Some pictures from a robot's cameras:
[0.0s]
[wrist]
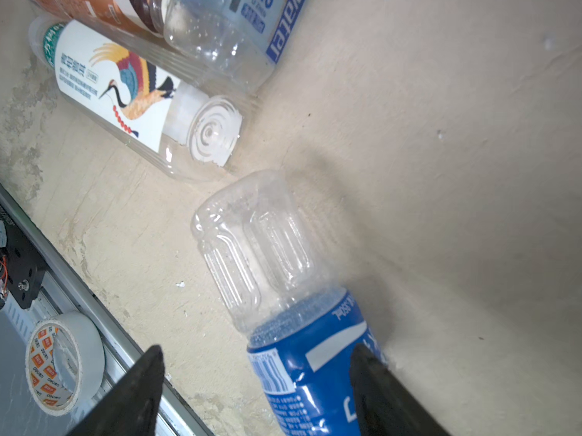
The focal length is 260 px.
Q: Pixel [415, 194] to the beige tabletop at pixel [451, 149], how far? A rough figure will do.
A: 1 inch.
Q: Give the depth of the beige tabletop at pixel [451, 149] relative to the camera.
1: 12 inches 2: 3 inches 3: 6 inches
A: 3: 6 inches
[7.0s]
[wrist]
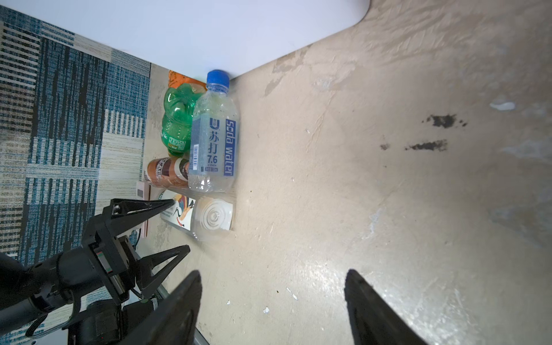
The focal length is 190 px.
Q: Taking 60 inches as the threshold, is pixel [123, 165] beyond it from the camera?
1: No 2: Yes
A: 1: No
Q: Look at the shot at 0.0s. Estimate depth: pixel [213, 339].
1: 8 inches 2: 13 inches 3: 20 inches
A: 1: 8 inches
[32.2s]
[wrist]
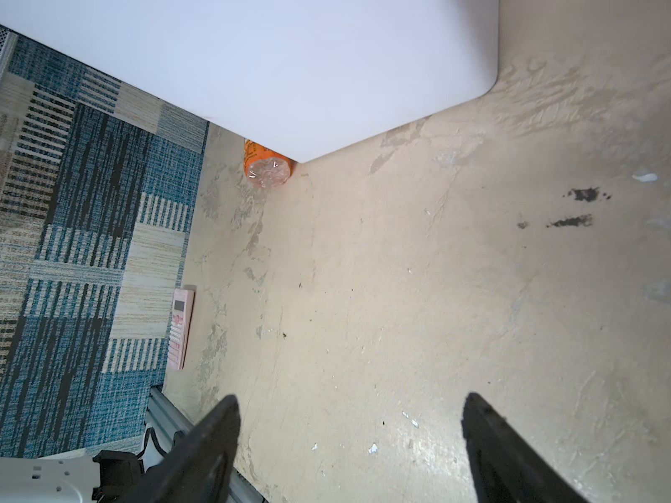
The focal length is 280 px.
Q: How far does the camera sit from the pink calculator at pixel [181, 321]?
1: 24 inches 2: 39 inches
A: 1: 24 inches
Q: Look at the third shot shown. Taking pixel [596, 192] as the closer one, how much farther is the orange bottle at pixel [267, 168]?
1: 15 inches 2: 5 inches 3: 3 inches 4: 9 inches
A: 4: 9 inches
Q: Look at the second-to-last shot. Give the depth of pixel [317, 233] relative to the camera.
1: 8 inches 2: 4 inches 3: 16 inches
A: 1: 8 inches
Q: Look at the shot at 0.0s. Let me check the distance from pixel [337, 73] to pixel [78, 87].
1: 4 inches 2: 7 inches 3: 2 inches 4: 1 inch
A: 2: 7 inches
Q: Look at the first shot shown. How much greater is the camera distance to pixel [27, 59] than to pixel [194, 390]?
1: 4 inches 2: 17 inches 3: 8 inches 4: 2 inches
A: 4: 2 inches
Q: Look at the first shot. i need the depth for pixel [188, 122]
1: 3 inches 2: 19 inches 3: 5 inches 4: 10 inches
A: 3: 5 inches
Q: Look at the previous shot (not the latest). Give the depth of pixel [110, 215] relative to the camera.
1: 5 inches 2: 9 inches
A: 2: 9 inches
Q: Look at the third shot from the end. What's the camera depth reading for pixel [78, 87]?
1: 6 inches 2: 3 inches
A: 1: 6 inches
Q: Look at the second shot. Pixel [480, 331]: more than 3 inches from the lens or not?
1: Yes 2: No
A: 1: Yes
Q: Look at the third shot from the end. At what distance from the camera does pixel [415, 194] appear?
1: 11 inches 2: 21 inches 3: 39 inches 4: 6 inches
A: 4: 6 inches
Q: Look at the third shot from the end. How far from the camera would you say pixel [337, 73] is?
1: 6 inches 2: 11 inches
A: 1: 6 inches
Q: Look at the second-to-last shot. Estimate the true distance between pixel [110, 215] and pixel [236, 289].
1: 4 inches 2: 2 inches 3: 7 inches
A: 3: 7 inches
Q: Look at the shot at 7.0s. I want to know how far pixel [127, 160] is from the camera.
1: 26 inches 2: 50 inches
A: 1: 26 inches
